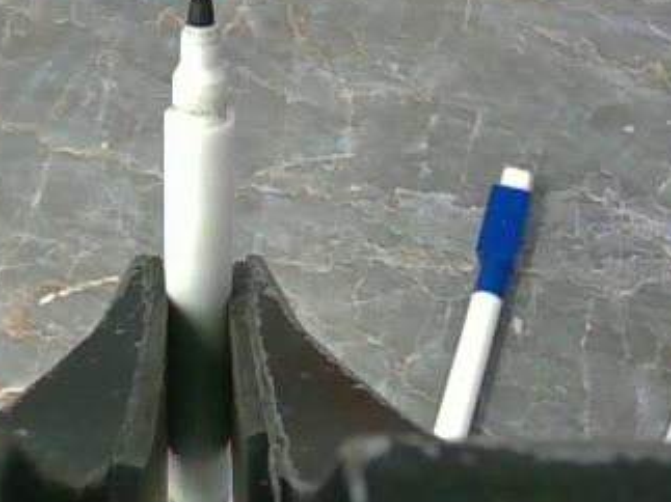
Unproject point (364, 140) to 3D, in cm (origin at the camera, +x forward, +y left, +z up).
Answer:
(32.0, -1.0, 4.0)

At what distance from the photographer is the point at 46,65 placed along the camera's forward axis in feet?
1.197

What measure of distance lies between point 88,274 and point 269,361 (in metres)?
0.244

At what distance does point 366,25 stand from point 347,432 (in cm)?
27.2

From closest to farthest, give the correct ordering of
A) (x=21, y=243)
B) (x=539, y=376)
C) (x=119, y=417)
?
(x=119, y=417), (x=539, y=376), (x=21, y=243)

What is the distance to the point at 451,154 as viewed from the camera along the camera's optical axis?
31.1 cm

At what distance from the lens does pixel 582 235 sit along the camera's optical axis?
0.293 meters

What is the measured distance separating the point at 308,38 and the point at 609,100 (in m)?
0.110

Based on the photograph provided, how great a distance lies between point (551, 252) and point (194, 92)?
0.206m

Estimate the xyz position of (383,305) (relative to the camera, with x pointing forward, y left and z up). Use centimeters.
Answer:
(30.0, -1.5, -1.7)

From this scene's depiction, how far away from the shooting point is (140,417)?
8.4 centimetres

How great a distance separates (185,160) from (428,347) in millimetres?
192

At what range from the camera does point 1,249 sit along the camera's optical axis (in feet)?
1.117

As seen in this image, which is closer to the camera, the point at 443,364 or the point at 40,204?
the point at 443,364

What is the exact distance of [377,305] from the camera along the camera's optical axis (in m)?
0.301

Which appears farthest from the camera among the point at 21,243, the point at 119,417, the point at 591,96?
the point at 21,243

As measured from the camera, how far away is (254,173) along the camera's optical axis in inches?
12.83

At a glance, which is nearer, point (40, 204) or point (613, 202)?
point (613, 202)

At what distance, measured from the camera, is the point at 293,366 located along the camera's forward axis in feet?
0.326

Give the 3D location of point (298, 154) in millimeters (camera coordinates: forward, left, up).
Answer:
(324, 14, 35)

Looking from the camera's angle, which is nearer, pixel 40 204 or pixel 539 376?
pixel 539 376

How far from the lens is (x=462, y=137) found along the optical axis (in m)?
0.312

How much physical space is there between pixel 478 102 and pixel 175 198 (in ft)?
0.710
